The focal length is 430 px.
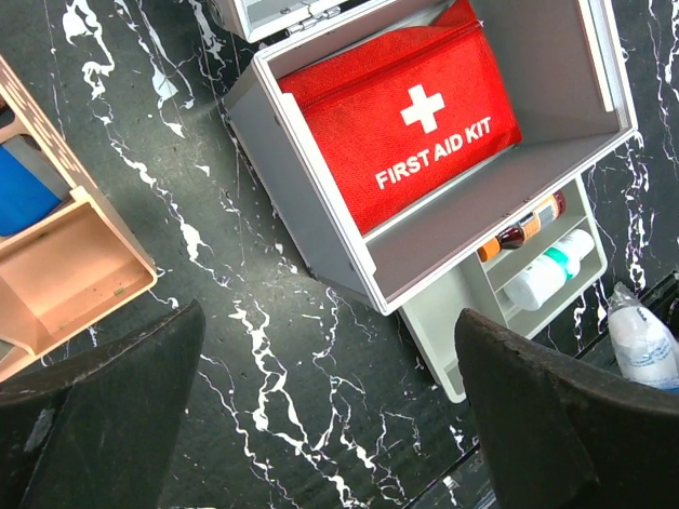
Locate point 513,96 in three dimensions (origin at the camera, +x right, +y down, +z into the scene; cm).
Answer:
(15.9, -14.5, 39.1)

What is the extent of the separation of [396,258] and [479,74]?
17.3 cm

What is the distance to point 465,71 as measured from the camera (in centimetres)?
34.3

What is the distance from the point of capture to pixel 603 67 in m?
0.311

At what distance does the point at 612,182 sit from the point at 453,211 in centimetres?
28.5

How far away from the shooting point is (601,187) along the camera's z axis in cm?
49.3

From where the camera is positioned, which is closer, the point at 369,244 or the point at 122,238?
the point at 122,238

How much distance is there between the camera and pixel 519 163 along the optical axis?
36.6cm

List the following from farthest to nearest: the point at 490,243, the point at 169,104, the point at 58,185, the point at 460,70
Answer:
1. the point at 490,243
2. the point at 460,70
3. the point at 169,104
4. the point at 58,185

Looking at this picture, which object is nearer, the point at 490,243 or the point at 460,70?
the point at 460,70

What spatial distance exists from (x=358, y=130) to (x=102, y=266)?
0.691ft

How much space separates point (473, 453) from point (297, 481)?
0.208 meters

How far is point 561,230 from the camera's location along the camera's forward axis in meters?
0.437

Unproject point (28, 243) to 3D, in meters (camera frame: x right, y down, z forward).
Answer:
(-0.203, -0.007, 0.270)

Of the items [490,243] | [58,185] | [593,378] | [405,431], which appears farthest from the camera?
[405,431]

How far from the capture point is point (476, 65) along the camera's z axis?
1.134 feet

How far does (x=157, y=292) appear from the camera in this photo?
31.0 cm

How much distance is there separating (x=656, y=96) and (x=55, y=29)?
0.616 metres

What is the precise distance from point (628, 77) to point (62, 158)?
570 millimetres

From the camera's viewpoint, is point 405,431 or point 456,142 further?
point 405,431

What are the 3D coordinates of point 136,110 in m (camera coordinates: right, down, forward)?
(-0.140, -0.099, 0.289)

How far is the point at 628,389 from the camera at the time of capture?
0.256 feet

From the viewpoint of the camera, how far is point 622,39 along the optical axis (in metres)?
0.476
